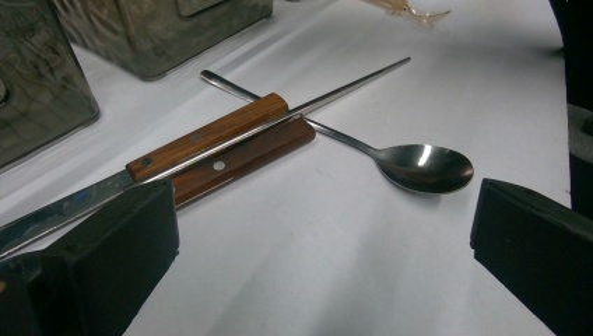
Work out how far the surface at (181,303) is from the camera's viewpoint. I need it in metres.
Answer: 0.122 metres.
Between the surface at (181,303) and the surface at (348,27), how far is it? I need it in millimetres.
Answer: 274 millimetres.
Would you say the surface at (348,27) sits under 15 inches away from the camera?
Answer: Yes.
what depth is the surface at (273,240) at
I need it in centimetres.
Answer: 14.4 centimetres.
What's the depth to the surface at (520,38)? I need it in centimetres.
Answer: 31.7 centimetres.
